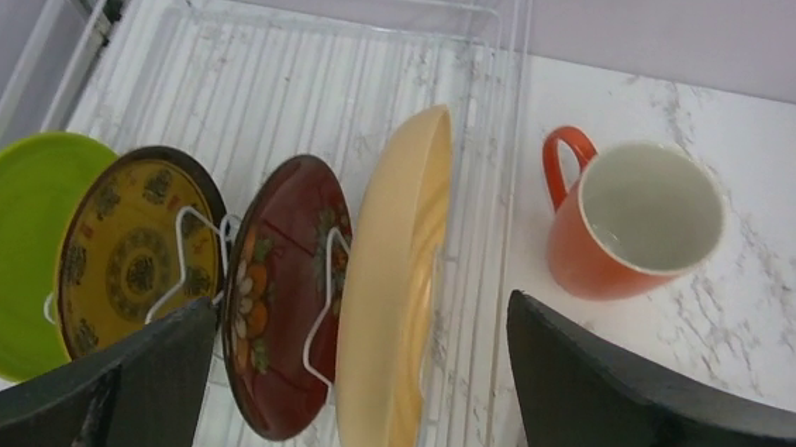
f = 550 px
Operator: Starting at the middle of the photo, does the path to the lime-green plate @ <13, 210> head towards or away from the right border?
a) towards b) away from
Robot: b)
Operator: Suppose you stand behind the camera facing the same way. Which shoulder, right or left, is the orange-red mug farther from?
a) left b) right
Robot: a)
